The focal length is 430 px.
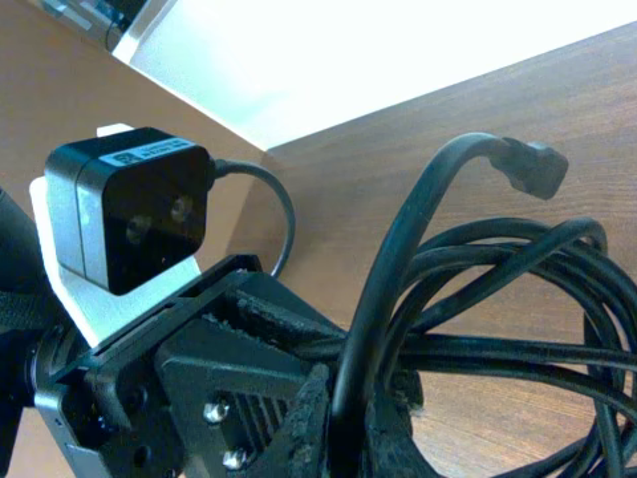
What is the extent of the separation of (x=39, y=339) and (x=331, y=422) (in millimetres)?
166

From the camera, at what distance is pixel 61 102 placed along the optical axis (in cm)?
86.2

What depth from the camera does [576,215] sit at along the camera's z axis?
0.432 m

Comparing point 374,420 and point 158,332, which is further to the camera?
point 158,332

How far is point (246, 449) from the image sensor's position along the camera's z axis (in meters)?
0.151

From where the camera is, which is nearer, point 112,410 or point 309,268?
point 112,410

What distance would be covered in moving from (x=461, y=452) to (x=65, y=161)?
0.438 meters

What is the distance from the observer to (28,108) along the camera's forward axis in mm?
831

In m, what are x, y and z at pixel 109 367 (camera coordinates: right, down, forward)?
(-0.062, 0.038, 0.132)

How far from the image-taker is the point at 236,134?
1.082 m

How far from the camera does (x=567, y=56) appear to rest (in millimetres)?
519

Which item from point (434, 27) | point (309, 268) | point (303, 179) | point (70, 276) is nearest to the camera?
point (70, 276)

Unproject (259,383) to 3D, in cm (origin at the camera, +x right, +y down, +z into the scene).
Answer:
(-1.8, 4.3, 13.2)

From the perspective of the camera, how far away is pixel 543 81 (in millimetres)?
533

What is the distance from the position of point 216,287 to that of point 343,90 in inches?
26.97

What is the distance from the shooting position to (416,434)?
1.551 ft

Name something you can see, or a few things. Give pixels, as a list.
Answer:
- plug-ended cord (459, 159)

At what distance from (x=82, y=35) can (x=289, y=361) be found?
99.0cm
